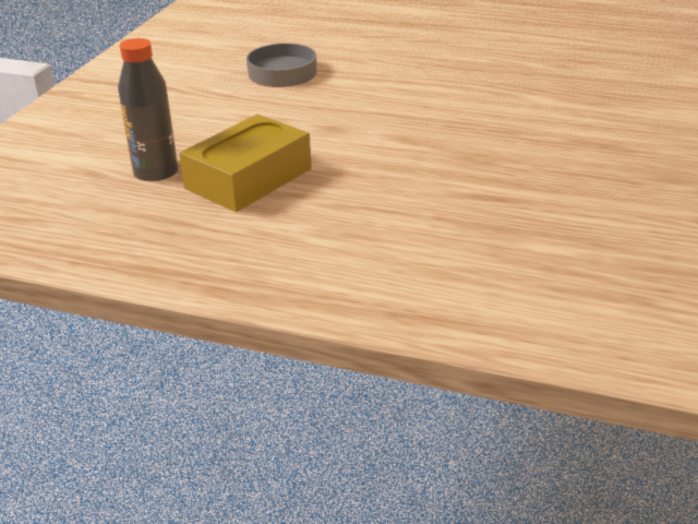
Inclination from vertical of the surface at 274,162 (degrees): 0
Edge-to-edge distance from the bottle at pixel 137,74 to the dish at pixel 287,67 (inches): 8.1
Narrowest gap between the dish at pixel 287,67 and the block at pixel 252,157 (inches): 6.3
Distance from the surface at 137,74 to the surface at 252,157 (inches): 5.3
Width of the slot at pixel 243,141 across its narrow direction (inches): 1.5
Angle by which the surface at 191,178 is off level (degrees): 90
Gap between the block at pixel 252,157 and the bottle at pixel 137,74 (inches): 1.2
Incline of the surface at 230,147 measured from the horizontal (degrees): 0
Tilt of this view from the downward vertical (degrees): 55
